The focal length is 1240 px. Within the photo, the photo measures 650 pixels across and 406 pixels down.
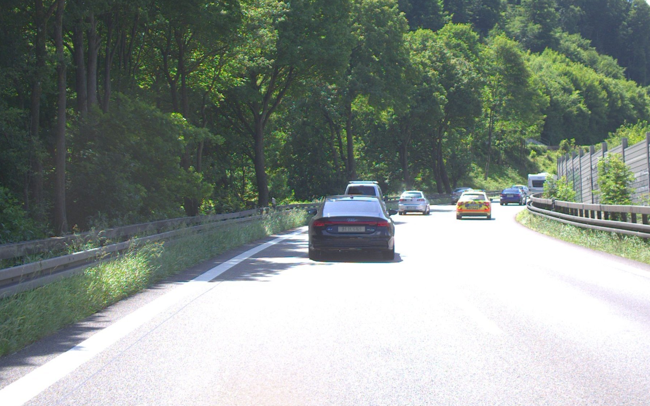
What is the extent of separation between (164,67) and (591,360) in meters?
41.2

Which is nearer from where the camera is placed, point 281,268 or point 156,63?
point 281,268

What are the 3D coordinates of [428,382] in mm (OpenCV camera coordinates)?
(821, 1419, 9851)

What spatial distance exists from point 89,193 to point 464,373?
21.5m

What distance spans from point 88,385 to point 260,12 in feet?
123

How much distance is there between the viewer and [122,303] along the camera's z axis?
16.3 m

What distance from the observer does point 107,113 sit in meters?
36.3

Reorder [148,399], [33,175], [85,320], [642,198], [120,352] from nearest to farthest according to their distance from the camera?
[148,399]
[120,352]
[85,320]
[33,175]
[642,198]

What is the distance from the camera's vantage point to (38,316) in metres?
12.1

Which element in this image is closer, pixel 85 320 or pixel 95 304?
pixel 85 320

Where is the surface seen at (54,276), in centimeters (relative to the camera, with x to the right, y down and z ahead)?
(-290, 79, 1330)

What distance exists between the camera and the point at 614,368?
35.3 feet

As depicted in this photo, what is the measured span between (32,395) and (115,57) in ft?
113

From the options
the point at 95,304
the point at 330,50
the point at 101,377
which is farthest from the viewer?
the point at 330,50

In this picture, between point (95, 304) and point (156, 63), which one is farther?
point (156, 63)

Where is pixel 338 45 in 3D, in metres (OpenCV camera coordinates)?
(0.66, -7.62, 60.16)

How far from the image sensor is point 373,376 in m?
10.1

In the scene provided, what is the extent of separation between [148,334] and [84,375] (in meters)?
2.83

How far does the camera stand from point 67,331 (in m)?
12.9

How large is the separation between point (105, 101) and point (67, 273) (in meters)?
22.2

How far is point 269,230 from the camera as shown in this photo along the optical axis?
38.1 meters

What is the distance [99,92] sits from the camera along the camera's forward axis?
36734mm

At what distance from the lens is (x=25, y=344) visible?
11.6 meters
